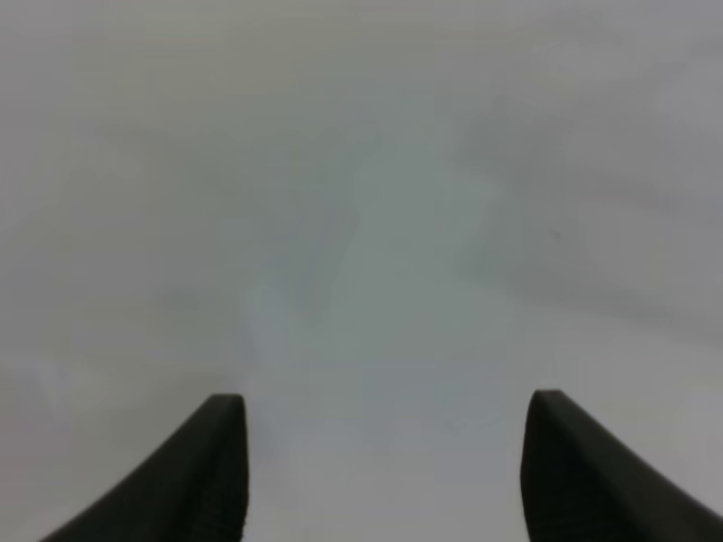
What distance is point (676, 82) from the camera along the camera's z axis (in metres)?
0.183

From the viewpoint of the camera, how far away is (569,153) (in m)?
0.178

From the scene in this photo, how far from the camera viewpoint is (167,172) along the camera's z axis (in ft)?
0.567

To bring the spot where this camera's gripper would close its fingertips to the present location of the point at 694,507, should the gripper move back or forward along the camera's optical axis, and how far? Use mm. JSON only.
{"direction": "back", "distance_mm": 39}

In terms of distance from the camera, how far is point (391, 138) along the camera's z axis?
0.177 meters

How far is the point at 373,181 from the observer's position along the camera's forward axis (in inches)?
6.88

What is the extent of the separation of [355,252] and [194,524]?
0.087m

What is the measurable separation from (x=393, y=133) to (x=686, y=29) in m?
0.085

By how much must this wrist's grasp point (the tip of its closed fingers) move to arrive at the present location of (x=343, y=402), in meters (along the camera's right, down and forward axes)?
(-0.009, 0.000, 0.037)

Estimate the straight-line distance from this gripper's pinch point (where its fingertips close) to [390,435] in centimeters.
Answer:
3.6

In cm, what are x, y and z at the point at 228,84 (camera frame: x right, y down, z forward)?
(-3.6, -5.0, 17.9)

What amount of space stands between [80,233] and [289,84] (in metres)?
0.065

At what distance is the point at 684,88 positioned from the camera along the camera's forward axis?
0.183 metres

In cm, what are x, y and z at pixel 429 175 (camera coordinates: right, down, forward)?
(1.6, -2.5, 17.5)

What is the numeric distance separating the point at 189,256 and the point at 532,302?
85 mm

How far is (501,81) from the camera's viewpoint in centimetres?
18.2

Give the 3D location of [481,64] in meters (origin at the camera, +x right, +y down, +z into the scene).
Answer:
(0.030, -0.056, 0.183)

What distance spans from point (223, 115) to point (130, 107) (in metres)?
0.023

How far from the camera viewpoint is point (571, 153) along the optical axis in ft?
0.584

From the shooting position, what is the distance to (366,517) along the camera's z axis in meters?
0.154

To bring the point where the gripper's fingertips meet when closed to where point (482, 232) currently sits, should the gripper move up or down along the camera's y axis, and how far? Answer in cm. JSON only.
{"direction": "up", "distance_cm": 4.1}

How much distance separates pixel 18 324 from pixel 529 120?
0.445 ft
